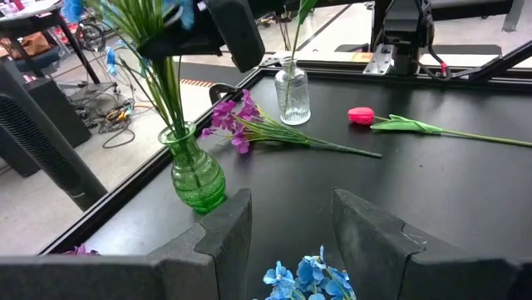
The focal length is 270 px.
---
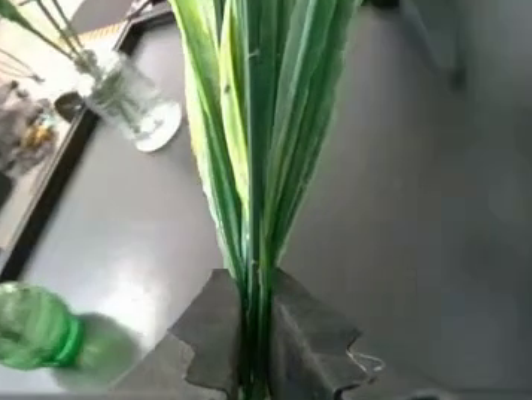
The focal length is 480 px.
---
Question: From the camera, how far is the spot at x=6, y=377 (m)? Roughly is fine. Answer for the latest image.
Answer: 0.46 m

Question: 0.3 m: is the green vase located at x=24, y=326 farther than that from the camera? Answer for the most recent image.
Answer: yes

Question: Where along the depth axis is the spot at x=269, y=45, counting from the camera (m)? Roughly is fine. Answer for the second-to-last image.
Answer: 3.42 m

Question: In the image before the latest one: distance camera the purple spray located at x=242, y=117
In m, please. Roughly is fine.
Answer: 0.54 m

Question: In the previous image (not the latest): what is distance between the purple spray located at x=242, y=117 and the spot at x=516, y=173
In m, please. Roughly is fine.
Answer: 0.44 m

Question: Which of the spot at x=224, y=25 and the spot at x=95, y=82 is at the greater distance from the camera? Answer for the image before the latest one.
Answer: the spot at x=95, y=82

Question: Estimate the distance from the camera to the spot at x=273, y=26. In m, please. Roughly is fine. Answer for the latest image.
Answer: 0.09 m

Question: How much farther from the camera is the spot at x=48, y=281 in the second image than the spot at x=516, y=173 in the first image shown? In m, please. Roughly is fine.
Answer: 0.15 m

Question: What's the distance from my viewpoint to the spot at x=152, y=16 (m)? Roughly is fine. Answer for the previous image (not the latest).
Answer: 0.24 m

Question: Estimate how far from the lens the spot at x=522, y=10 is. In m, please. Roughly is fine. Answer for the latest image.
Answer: 0.37 m

